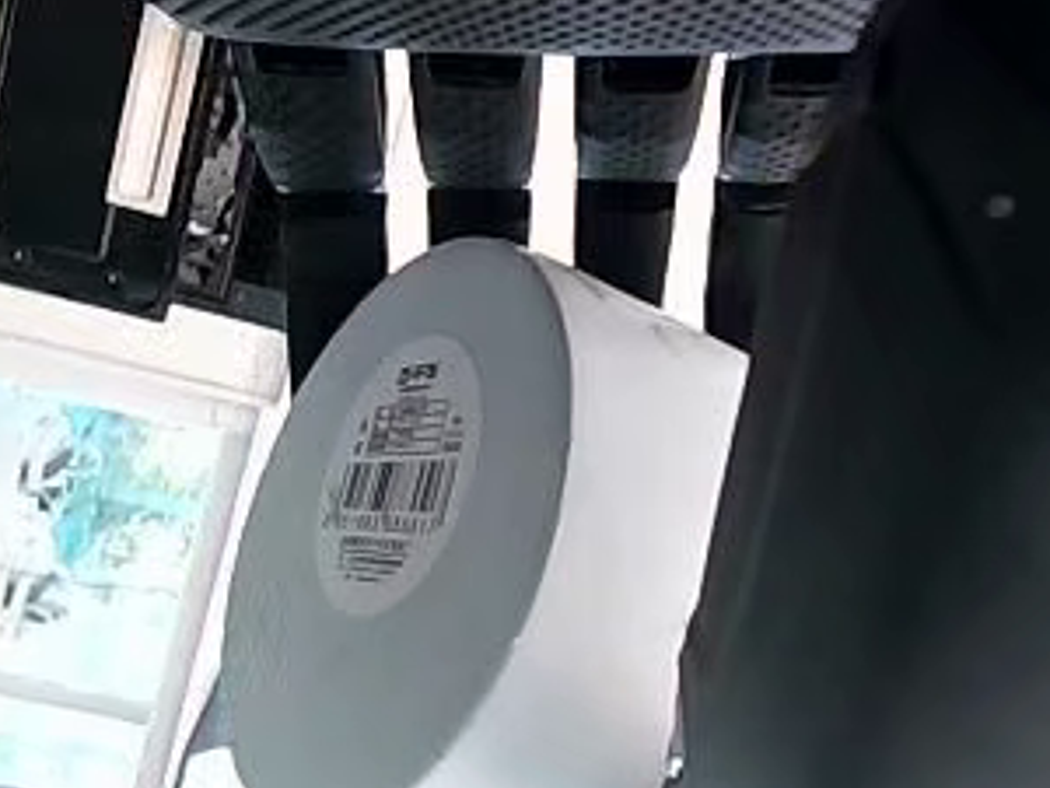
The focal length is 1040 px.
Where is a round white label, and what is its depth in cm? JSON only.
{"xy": [400, 467], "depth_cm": 11.4}
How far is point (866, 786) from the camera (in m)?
0.054
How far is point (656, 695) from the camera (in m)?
0.094
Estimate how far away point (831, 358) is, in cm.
5.3
